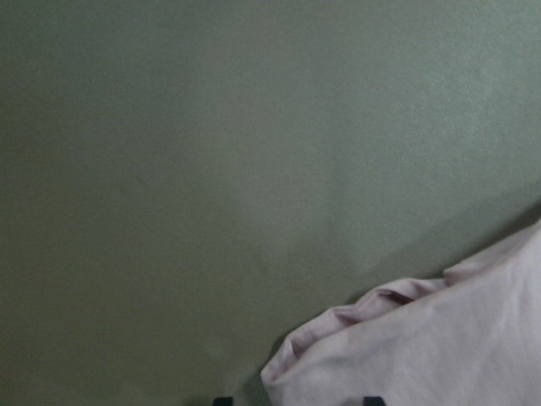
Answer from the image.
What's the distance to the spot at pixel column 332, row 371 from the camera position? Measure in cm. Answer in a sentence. The camera is separated from the spot at pixel column 332, row 371 by 15.9 cm.
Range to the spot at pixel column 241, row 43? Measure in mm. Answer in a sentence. The spot at pixel column 241, row 43 lies at roughly 172 mm from the camera.
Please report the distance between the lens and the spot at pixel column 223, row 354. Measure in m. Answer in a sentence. The spot at pixel column 223, row 354 lies at roughly 0.161 m from the camera.
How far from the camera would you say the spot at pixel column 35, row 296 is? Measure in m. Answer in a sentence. In this image, the depth of the spot at pixel column 35, row 296 is roughly 0.153 m.
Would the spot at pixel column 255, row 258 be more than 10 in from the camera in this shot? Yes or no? no
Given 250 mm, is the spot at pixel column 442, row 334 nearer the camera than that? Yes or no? yes
